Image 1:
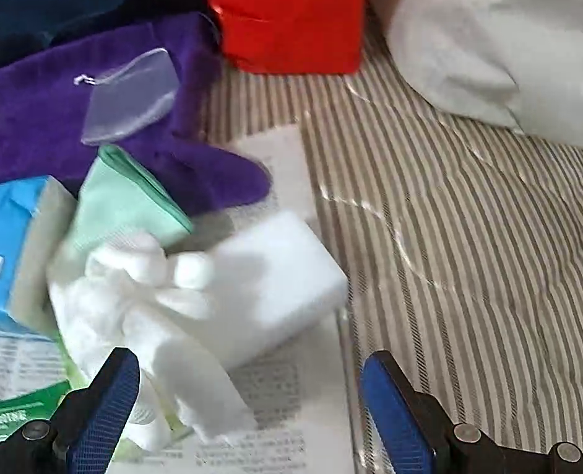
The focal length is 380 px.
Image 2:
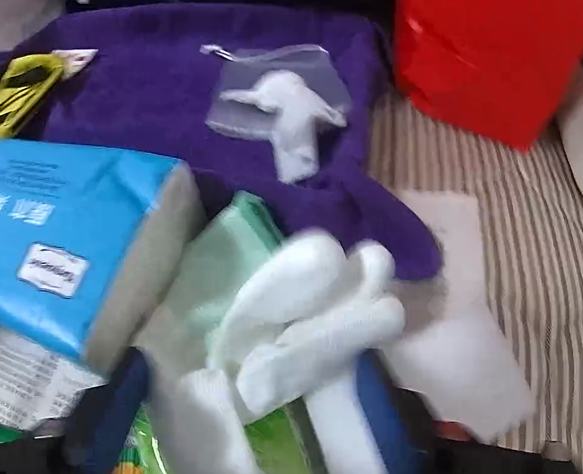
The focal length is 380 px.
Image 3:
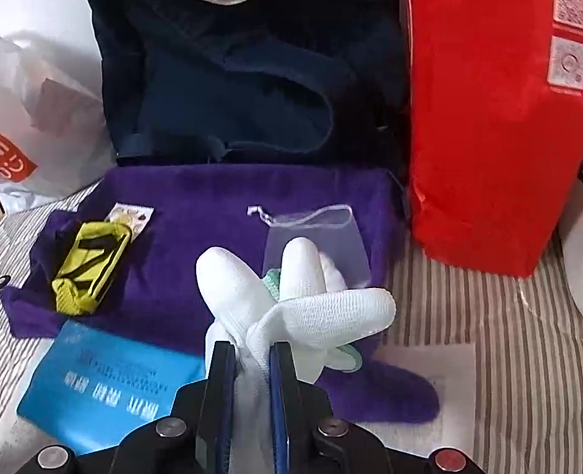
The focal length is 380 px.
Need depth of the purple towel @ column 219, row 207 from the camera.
about 389 millimetres
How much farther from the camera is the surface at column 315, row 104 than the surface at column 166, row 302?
about 49 millimetres
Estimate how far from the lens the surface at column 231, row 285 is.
about 139 millimetres
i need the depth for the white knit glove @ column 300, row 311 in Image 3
about 127 millimetres
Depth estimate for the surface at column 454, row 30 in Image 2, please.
about 191 millimetres
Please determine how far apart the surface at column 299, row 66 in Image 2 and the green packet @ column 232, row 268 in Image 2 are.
about 177 millimetres
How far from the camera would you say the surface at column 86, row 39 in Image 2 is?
about 305 millimetres
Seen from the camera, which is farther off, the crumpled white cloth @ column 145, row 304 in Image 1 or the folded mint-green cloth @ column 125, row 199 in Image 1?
the folded mint-green cloth
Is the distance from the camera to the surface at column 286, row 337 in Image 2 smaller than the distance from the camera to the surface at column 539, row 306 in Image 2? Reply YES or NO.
YES
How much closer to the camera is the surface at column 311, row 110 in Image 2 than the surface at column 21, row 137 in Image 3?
202 millimetres
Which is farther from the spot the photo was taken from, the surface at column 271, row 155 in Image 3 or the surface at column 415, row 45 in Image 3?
the surface at column 271, row 155 in Image 3
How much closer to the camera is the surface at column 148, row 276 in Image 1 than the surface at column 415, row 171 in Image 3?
115 millimetres
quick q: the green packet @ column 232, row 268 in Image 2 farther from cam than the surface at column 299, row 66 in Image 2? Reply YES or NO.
NO
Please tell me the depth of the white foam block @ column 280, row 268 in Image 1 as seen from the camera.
about 171 millimetres
